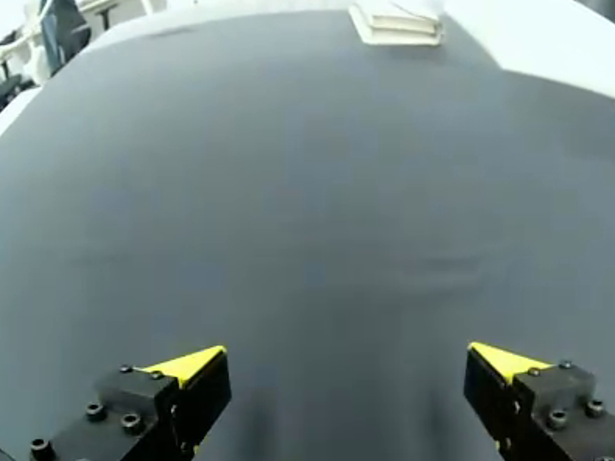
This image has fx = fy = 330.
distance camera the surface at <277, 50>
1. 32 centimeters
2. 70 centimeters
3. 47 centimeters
3
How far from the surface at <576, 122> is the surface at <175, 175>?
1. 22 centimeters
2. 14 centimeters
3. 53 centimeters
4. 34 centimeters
3
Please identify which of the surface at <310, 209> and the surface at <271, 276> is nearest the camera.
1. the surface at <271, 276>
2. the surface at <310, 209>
1
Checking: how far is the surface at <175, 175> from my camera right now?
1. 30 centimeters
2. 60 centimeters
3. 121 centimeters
1
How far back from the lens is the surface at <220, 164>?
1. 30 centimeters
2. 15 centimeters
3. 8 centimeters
1
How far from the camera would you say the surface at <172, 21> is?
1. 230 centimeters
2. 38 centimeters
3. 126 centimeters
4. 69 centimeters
4
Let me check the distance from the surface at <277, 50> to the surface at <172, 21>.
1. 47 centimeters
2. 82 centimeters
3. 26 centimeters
1
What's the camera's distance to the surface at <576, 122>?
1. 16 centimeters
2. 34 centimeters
2
